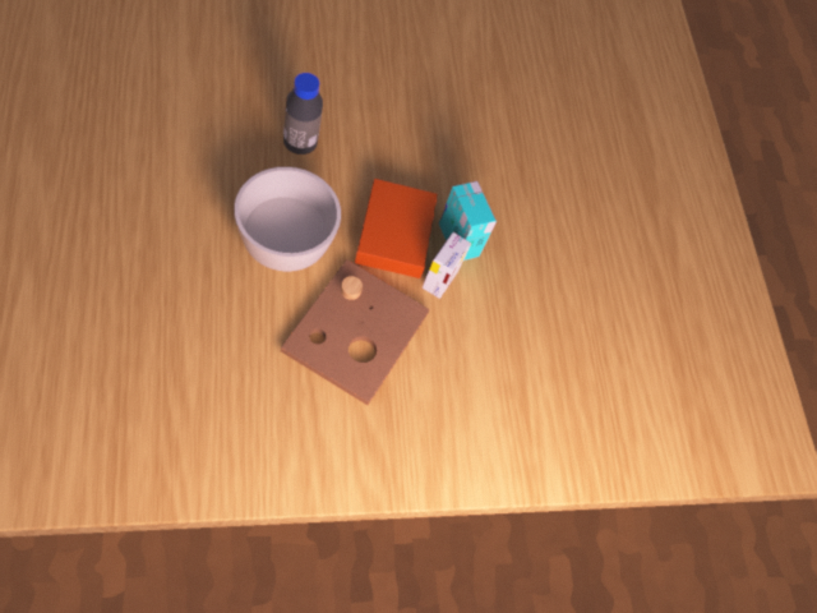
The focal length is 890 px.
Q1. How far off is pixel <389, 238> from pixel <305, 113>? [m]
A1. 0.18

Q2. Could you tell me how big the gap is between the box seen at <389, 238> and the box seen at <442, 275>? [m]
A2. 0.01

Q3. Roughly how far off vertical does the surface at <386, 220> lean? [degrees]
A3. 90

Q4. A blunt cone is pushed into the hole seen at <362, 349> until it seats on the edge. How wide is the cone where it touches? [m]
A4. 0.03

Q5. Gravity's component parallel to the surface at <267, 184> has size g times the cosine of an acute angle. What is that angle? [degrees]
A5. 9

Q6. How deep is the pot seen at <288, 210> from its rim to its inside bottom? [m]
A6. 0.05

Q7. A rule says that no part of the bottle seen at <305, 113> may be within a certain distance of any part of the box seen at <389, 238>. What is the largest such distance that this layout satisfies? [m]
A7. 0.09

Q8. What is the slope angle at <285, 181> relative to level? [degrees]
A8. 80

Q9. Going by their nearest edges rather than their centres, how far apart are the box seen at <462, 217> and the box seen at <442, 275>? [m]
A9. 0.01

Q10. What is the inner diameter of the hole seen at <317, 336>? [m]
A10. 0.02

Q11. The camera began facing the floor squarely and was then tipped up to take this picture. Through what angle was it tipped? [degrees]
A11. 29

